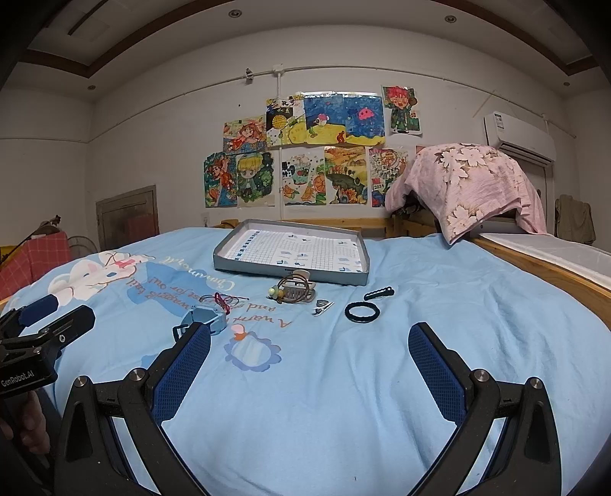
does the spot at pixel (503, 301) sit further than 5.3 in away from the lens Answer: yes
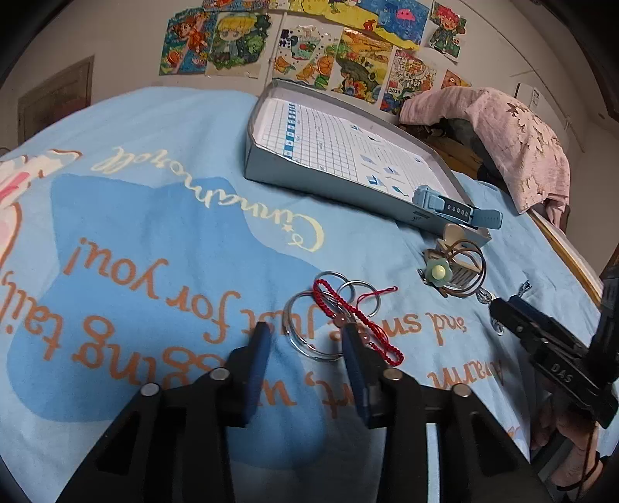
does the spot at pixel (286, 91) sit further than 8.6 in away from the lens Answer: yes
